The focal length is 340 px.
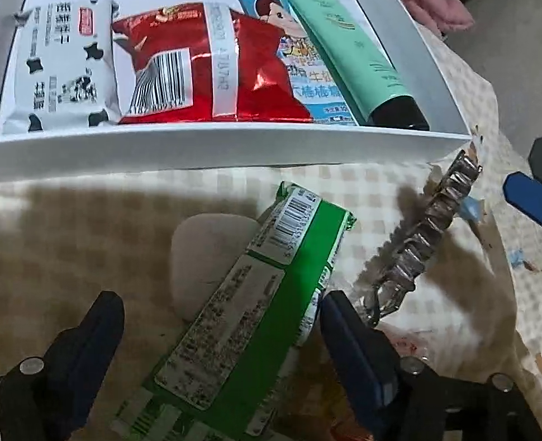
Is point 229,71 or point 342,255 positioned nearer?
point 229,71

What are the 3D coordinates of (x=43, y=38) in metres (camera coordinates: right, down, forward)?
(-0.102, -0.085, 0.116)

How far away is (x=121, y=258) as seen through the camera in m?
0.128

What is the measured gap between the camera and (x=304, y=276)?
0.128 meters

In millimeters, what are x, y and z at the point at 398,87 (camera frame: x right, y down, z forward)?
(75, -74, 177)

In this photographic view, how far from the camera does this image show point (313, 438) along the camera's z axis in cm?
11.1

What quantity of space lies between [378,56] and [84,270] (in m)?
0.204

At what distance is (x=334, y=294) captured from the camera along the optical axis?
0.111 meters

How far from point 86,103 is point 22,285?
2.99 inches

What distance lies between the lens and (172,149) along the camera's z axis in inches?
5.03

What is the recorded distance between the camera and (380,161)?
0.189 meters

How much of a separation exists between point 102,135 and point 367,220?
0.444 feet

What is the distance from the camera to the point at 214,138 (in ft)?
0.414

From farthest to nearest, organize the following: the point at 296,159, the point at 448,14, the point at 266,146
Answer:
1. the point at 448,14
2. the point at 296,159
3. the point at 266,146

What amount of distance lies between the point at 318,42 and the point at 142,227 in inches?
6.05

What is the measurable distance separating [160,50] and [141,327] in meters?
0.105

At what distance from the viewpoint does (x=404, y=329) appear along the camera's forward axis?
0.527 ft

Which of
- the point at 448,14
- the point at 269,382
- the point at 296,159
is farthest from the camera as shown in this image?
the point at 448,14

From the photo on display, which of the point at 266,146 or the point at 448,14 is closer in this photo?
the point at 266,146

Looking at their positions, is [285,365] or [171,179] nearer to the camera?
[285,365]

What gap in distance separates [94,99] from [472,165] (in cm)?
19.7

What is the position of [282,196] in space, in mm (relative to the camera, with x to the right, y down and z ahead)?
(5, -11, 159)

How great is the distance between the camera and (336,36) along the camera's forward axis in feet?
0.635
